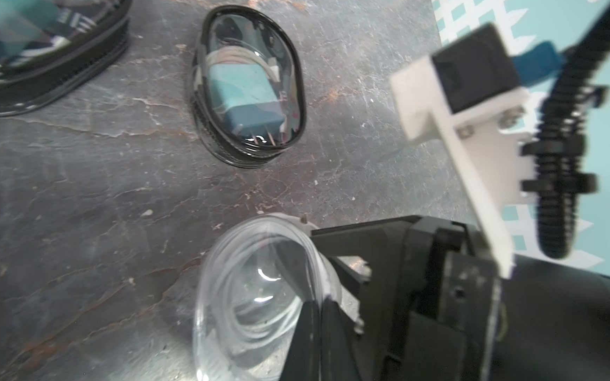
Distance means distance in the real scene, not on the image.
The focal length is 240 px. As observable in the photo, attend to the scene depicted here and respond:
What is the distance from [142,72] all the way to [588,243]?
0.695 metres

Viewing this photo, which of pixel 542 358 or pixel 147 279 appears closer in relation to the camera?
pixel 542 358

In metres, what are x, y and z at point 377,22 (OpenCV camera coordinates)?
(0.118, -0.254, 0.366)

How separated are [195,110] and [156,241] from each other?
8.3 cm

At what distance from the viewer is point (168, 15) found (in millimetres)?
170

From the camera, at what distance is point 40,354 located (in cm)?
11.3

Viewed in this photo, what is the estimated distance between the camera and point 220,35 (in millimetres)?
161

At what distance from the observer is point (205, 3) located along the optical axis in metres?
0.190

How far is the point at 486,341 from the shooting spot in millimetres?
63

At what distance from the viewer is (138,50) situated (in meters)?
0.155

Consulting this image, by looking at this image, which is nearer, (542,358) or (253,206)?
(542,358)

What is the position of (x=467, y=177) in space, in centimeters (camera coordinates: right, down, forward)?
(6.3, -0.5, 8.8)

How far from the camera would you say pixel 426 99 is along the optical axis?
99mm

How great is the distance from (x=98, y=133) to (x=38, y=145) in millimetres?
23

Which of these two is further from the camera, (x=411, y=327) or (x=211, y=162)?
(x=211, y=162)

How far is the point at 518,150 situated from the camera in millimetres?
94

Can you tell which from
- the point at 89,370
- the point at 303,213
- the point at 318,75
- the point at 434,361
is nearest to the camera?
the point at 434,361

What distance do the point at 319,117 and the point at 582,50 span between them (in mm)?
191

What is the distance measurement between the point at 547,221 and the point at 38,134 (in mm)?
238

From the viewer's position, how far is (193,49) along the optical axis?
0.177m

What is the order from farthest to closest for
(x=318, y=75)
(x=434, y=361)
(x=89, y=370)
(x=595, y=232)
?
(x=595, y=232)
(x=318, y=75)
(x=89, y=370)
(x=434, y=361)

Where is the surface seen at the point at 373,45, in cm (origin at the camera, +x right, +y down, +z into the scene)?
(10.5, -20.7, 34.4)

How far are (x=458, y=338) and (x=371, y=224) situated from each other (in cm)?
6.3
